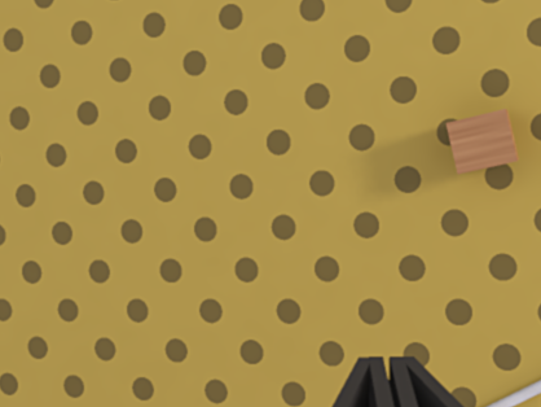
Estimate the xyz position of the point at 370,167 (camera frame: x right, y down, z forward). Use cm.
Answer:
(4.2, -1.5, 32.3)

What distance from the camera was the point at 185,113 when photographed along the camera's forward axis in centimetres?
34.9

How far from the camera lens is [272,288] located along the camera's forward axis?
0.34m

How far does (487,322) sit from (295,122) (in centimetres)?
11.5

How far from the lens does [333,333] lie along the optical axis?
1.099ft

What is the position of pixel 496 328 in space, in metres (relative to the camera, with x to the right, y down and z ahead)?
(0.092, 0.051, 0.311)

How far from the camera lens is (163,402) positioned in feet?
1.20

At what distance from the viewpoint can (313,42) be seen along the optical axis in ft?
1.07

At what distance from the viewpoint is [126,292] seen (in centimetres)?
36.7

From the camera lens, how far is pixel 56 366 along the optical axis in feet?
1.26

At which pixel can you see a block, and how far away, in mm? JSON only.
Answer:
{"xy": [482, 141], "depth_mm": 287}

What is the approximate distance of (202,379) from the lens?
35.8 cm

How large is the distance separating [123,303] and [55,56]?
0.391 feet
